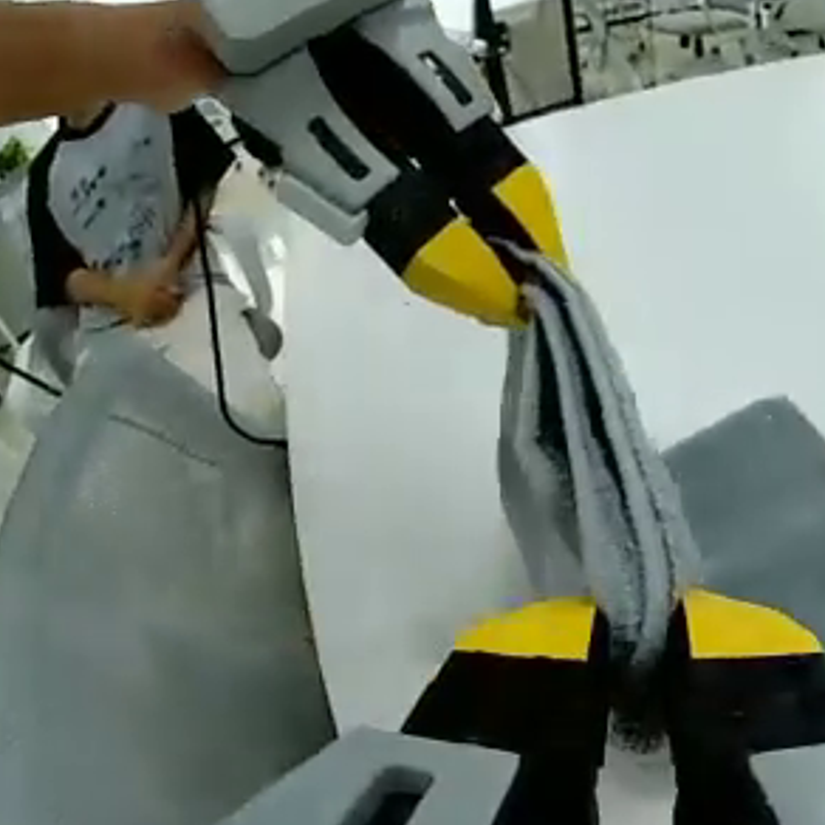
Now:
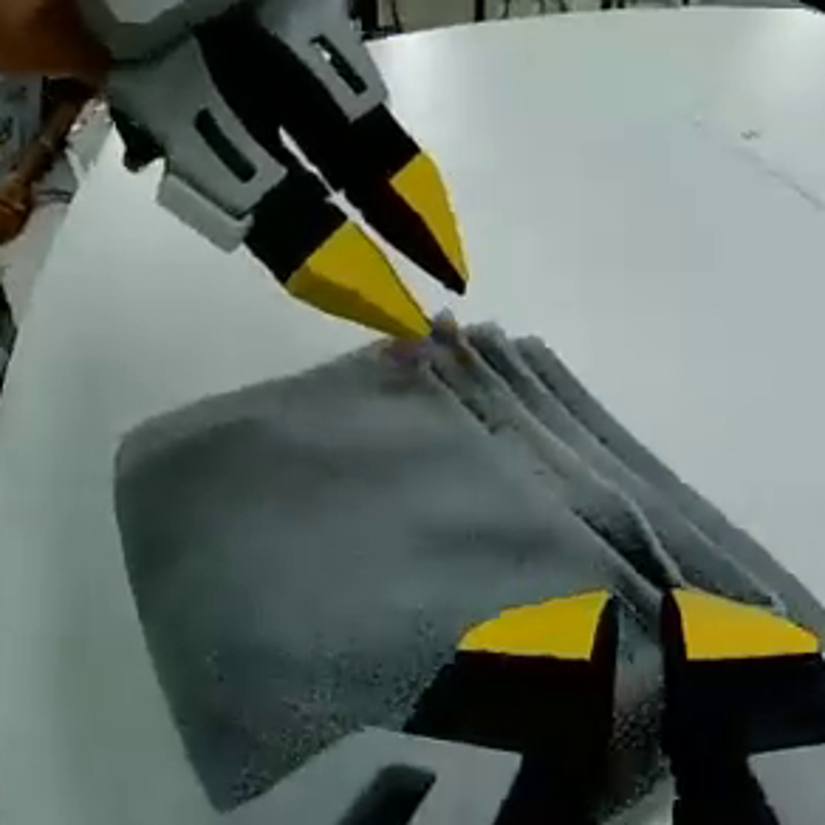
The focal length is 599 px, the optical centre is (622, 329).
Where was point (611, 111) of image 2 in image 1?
[767, 187]
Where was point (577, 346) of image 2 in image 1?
[805, 387]
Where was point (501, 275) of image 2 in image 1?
[736, 339]
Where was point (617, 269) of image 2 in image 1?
[815, 328]
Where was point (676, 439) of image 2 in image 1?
out of view
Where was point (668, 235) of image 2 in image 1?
out of view
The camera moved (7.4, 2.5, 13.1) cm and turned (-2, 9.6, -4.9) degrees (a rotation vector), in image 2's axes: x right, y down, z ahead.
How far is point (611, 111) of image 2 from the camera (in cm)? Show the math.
Same point in image 1: (767, 187)
Lens distortion: too large to triangulate
Estimated depth ≈ 49.9 cm
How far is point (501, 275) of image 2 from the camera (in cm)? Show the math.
Same point in image 1: (736, 339)
Lens distortion: small
Without the rotation = (736, 339) rotated by (2, -9.6, 4.9) degrees = (634, 323)
Shift in x = 634 - 501 = 133 px
Pixels from centre = 634 - 622 = 12 px
Depth = (focal length · move right - pixels from centre · move ahead) / shift = (599 · 7.4 - 12 · 13.1) / 133 = (4432.6 - 157.2) / 133 = 4275.4 / 133 = 32.1 cm
